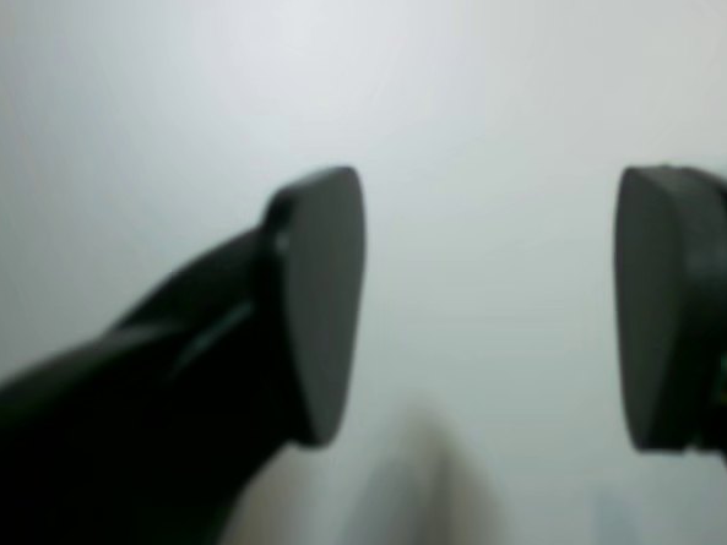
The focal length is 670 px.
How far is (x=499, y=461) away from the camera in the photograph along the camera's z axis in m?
0.20

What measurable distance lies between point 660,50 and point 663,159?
4.0cm

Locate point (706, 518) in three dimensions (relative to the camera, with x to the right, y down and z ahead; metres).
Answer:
(0.114, 0.083, 0.207)

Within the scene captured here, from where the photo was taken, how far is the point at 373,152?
7.95 inches

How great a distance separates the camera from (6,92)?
192 millimetres

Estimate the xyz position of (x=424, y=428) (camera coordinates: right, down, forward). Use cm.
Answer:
(1.9, 4.6, 19.7)

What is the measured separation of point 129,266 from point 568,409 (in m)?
0.13

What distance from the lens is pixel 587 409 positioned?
204mm

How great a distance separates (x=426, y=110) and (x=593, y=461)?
0.401 ft

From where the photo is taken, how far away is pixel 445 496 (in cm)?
19.7

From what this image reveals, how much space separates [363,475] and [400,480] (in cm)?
1.1

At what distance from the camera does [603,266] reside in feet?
0.68

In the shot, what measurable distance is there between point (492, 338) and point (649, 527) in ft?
0.27

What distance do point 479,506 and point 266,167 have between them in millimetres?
117

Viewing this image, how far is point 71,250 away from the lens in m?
0.19

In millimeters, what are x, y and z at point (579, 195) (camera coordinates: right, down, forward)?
(71, -25, 210)

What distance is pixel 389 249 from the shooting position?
20.0 cm

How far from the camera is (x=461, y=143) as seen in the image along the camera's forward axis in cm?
20.6
